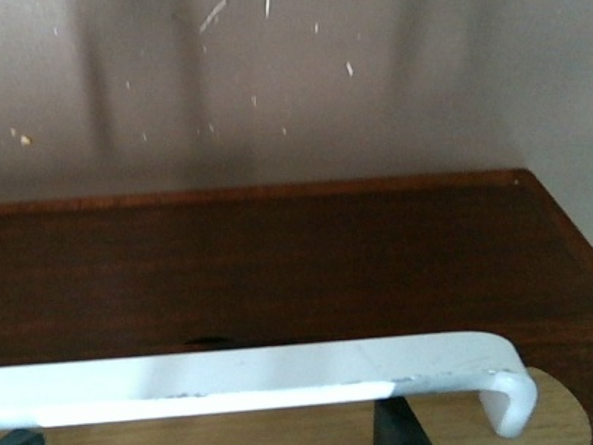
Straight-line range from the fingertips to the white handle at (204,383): 33 mm.
